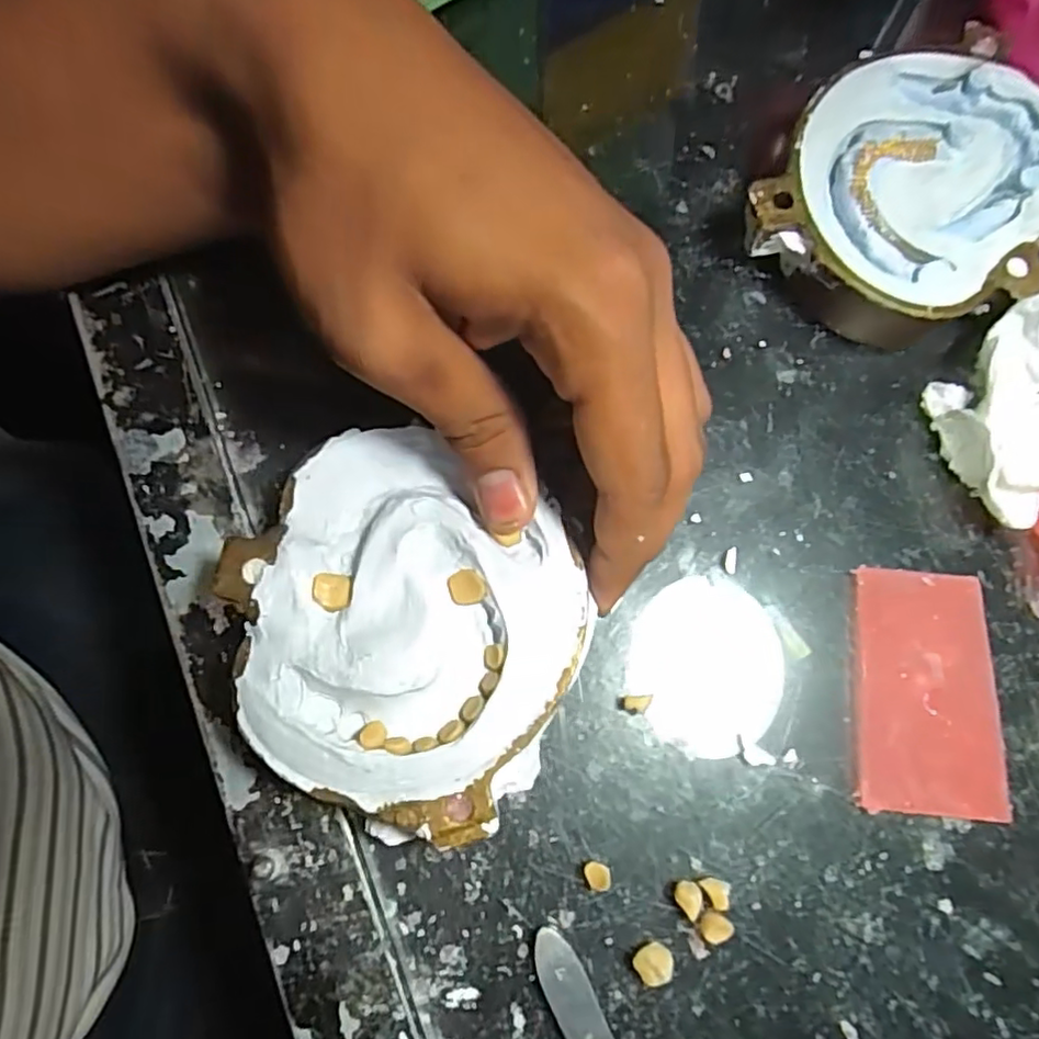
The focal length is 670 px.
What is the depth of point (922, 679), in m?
0.21
